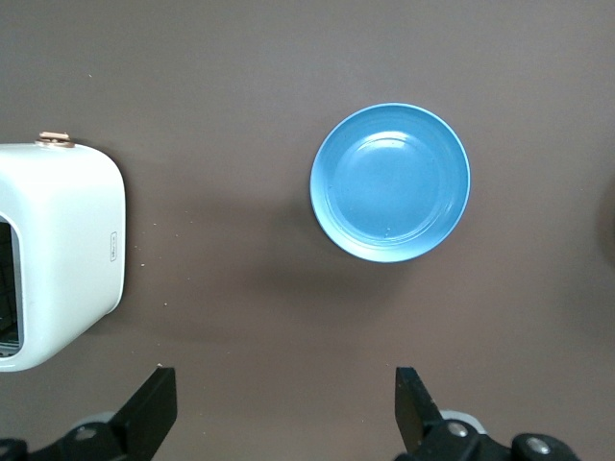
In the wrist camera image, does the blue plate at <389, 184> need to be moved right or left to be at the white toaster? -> Left.
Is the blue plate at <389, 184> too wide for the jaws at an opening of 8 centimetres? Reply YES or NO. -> YES.
